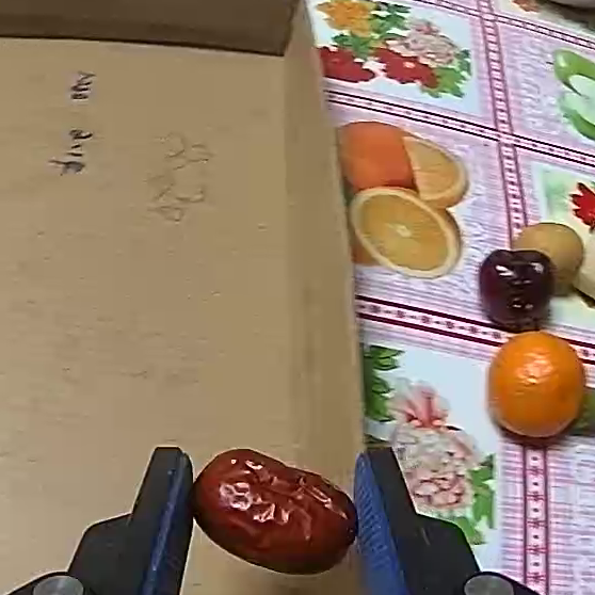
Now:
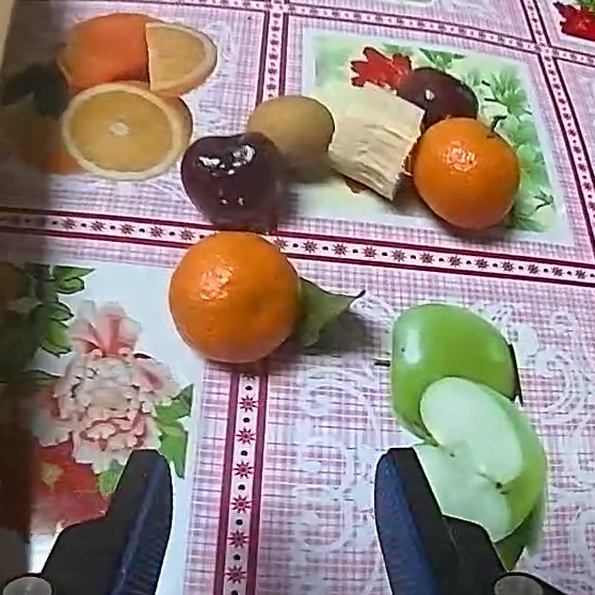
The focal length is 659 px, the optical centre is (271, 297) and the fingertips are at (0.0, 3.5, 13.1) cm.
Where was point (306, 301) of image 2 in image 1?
[584, 393]
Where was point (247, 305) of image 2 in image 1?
[558, 393]
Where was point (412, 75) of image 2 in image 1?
out of view
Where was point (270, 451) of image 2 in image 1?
[553, 509]
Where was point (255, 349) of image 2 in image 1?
[551, 428]
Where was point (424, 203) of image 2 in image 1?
out of view
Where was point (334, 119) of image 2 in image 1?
[585, 246]
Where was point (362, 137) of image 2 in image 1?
out of view
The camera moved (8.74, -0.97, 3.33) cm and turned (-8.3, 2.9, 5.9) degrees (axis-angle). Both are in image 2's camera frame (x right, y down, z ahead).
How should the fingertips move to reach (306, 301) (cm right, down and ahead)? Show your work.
In image 1: (584, 393)
Lens distortion: too large to triangulate
Depth ~ 18.5 cm
Right of the camera = (x - centre x) * depth / focal length = (306 - 271) * 18.5 / 659 = 1.0 cm
Down from the camera = (y - centre y) * depth / focal length = (301 - 297) * 18.5 / 659 = 0.1 cm
Offset = (right, down, depth) - fingertips = (1.0, 0.1, 18.5) - (0.0, 3.5, 13.1) = (1.0, -3.4, 5.4) cm
Between the fingers? no
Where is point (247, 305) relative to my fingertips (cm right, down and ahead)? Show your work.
In image 1: (558, 393)
Lens distortion: too large to triangulate
Depth ~ 16.2 cm
Right of the camera = (x - centre x) * depth / focal length = (247 - 271) * 16.2 / 659 = -0.6 cm
Down from the camera = (y - centre y) * depth / focal length = (305 - 297) * 16.2 / 659 = 0.2 cm
Offset = (right, down, depth) - fingertips = (-0.6, 0.2, 16.2) - (0.0, 3.5, 13.1) = (-0.6, -3.3, 3.1) cm
Between the fingers? no
